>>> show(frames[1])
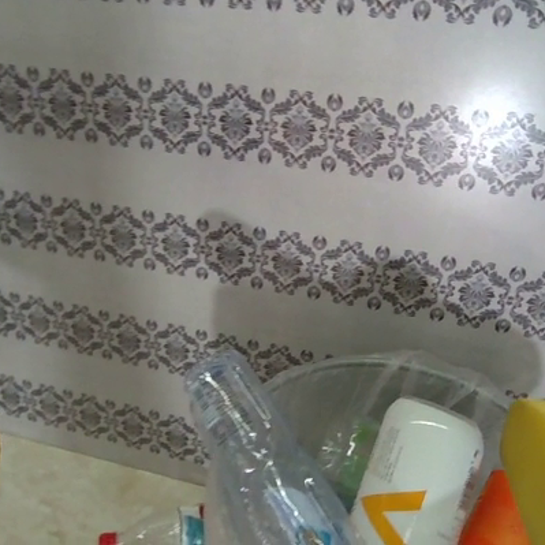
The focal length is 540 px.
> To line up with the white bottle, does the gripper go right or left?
Right.
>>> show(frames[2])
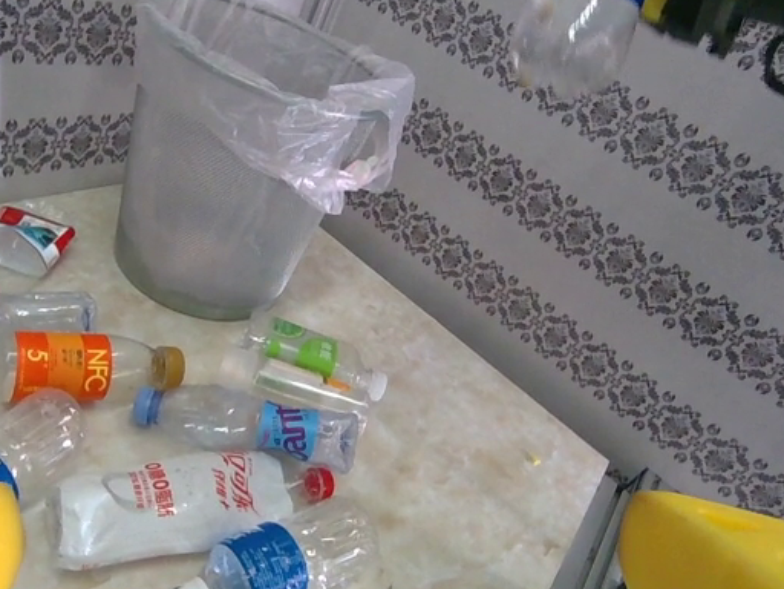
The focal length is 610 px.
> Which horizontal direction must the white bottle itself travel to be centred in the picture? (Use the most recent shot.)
Right.
